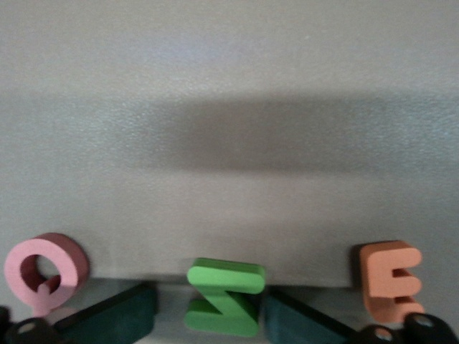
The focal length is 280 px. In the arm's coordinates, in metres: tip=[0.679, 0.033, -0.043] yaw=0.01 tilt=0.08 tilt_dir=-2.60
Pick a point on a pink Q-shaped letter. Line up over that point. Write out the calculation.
Pink Q-shaped letter: at (45, 269)
Where the gripper would land: (214, 280)
Offset right in the picture ~ -0.072 m
Offset up in the picture ~ 0.026 m
Picture right, in the arm's axes = (cos(yaw), sin(yaw)) = (cos(0.01), sin(0.01)) = (1.000, 0.010)
Picture up, in the arm's axes = (-sin(yaw), cos(yaw)) = (-0.010, 1.000)
Move = offset right * picture right + offset up * picture up = -0.072 * (1.000, 0.010) + 0.026 * (-0.010, 1.000) = (-0.072, 0.025) m
New position = tip + move = (0.679, 0.033) + (-0.072, 0.025) = (0.607, 0.058) m
Length of the move = sqrt((-0.072)**2 + 0.025**2) = 0.076 m
Lined up to begin with (within 0.02 m)? 0.076 >= 0.02, so no
